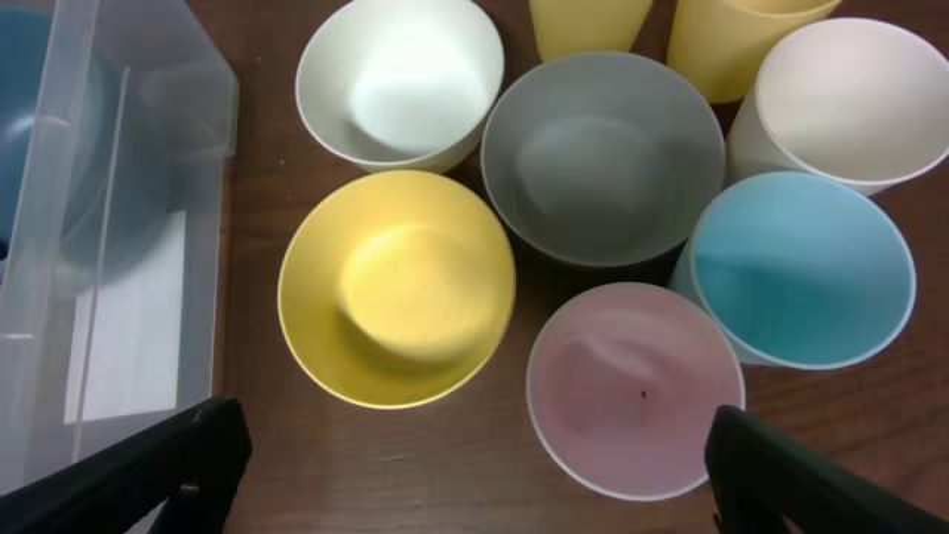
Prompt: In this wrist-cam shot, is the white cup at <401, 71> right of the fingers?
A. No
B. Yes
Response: A. No

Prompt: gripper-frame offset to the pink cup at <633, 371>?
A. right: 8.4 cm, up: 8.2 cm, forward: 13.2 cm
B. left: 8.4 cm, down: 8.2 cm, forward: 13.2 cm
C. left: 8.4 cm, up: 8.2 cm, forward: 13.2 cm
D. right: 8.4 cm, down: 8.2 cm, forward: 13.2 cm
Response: D. right: 8.4 cm, down: 8.2 cm, forward: 13.2 cm

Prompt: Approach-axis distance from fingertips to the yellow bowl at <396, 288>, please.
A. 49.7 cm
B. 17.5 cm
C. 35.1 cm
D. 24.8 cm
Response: B. 17.5 cm

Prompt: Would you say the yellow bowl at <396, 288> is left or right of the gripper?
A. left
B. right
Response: A. left

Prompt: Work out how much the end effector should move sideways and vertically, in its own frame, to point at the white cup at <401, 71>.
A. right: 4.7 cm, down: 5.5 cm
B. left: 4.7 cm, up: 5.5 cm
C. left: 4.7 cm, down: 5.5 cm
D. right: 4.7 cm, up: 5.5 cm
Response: B. left: 4.7 cm, up: 5.5 cm

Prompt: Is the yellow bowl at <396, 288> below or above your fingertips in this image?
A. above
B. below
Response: A. above

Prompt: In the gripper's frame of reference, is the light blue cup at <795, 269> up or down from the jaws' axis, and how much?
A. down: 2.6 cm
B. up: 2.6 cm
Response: A. down: 2.6 cm

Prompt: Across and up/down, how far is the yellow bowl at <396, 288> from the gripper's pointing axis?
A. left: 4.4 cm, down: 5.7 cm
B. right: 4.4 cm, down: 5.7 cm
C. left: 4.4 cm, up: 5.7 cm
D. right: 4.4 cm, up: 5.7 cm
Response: A. left: 4.4 cm, down: 5.7 cm

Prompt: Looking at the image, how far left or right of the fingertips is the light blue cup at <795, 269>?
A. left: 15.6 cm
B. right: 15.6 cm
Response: B. right: 15.6 cm

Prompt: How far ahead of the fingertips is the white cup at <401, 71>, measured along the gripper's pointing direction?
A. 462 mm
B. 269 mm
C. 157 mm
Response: B. 269 mm

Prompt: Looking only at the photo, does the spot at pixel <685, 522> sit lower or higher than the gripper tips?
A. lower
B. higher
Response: A. lower

